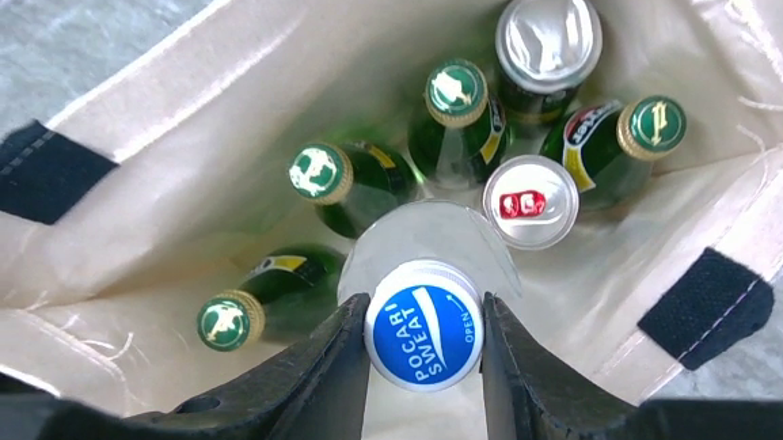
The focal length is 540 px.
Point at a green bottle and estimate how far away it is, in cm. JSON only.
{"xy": [622, 144], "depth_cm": 24.7}
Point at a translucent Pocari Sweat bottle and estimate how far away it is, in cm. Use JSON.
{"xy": [426, 264], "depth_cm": 13.4}
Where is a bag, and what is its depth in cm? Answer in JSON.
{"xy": [719, 25], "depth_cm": 19.9}
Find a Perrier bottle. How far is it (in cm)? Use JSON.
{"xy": [451, 107], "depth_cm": 23.7}
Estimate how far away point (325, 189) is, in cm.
24.0
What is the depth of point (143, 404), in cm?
21.3
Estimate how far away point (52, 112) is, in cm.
43.6
